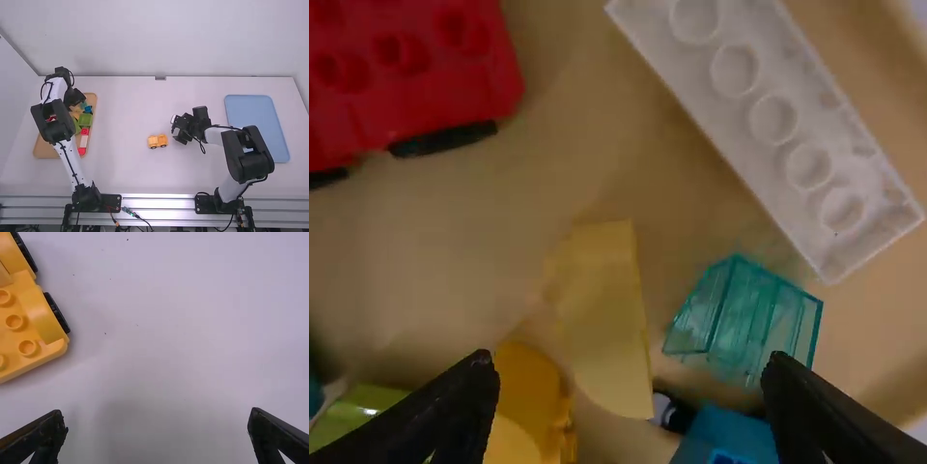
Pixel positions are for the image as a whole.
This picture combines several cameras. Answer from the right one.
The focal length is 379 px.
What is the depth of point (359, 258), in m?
0.13
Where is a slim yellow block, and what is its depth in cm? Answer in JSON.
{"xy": [603, 324], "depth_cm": 9.5}
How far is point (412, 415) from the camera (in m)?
0.06
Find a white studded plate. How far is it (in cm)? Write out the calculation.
Position in the image: (772, 121)
Edges: (717, 149), (823, 64)
Size in the image = sqrt((823 - 717)^2 + (149 - 64)^2) = 136 px
Actual size ≈ 3.3 cm
Distance from the camera = focal length * actual size / size in the image = 379 * 3.3 / 136 = 9.2 cm
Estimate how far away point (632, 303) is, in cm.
9.3
